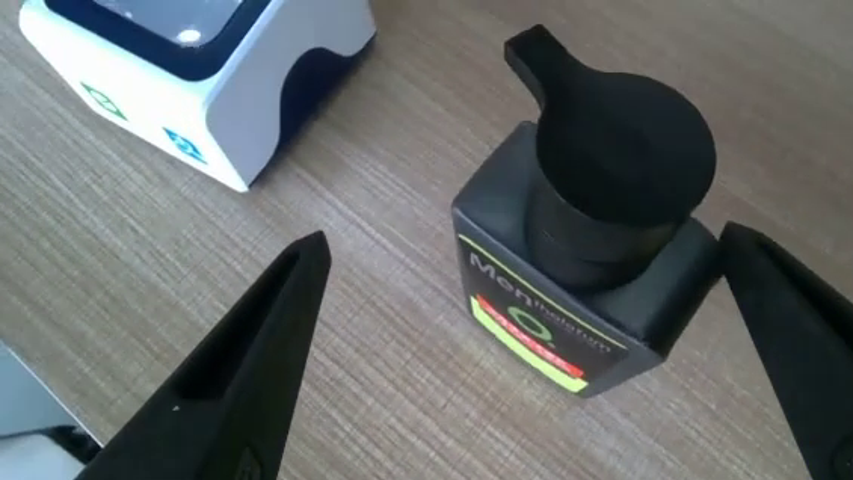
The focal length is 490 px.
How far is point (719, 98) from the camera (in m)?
0.255
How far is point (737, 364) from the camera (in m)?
0.208
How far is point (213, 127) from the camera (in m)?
0.184
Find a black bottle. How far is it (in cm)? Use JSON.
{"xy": [589, 266], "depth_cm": 9.5}
